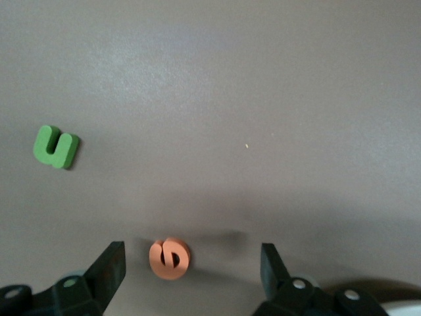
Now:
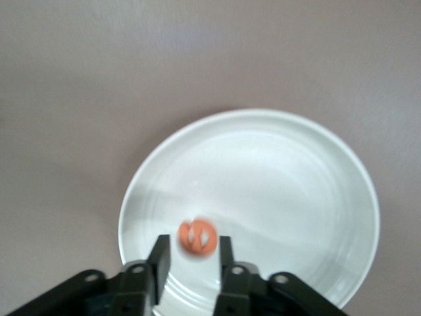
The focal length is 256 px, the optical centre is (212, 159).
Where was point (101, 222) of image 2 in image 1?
out of view
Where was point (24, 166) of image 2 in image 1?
out of view
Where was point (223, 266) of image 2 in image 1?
on the gripper
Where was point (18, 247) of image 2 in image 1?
out of view
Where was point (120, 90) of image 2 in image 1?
[232, 274]
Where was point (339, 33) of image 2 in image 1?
out of view
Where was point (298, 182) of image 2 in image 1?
out of view
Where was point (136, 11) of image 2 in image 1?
[246, 190]
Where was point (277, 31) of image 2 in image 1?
[406, 192]
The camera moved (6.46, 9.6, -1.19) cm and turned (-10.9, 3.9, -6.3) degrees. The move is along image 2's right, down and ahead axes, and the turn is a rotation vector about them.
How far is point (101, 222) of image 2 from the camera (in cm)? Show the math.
Same point in image 1: out of view, so can't triangulate
Estimated depth: about 21.6 cm
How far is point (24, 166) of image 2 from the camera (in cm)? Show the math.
Same point in image 1: out of view, so can't triangulate
Estimated depth: about 20.5 cm
